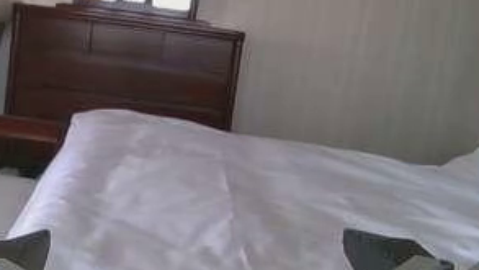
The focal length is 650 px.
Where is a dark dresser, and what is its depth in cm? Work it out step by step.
Position in the image: (82, 58)
Endpoints: (10, 57), (236, 77)
Size in pixels = √((236 - 10)² + (77 - 57)²) = 227 px
Real size ≈ 112.4 cm
Distance = focal length × real size / size in pixels = 650 × 112.4 / 227 = 321.9 cm
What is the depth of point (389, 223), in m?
1.084
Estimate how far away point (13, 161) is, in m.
3.263
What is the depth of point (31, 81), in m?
3.192
